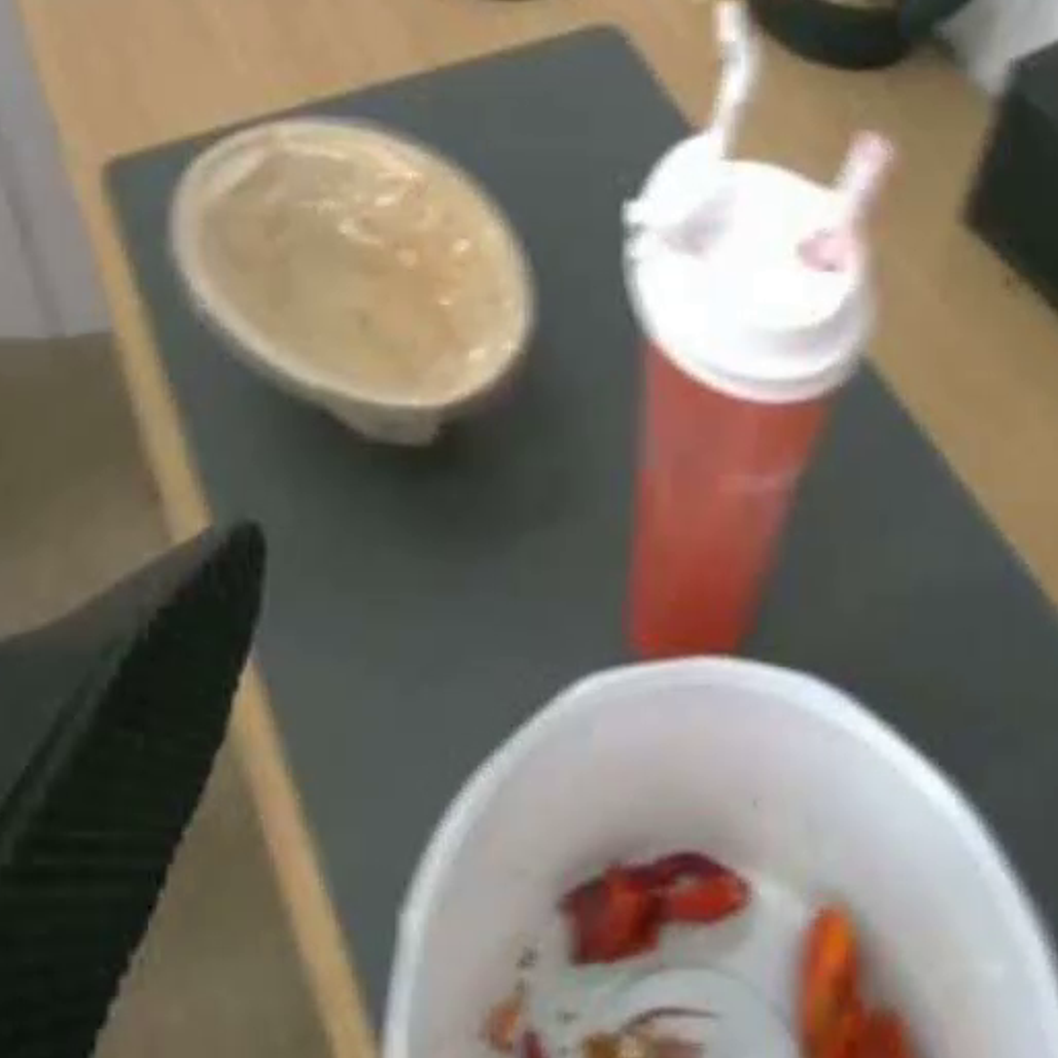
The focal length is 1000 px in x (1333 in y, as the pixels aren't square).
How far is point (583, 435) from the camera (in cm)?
58.0
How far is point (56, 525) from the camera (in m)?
1.479
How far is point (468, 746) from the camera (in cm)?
47.6
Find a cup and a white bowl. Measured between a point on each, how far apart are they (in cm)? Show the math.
Cup: pixel (754, 328), depth ≈ 34.8 cm
White bowl: pixel (739, 760), depth ≈ 41.5 cm
Gap across the image ≈ 12.4 cm
Depth gap = 41.5 - 34.8 = 6.7 cm
Straight-line distance = √(gap across the image² + depth gap²) = √(12.4² + 6.7²) = 14.1 cm
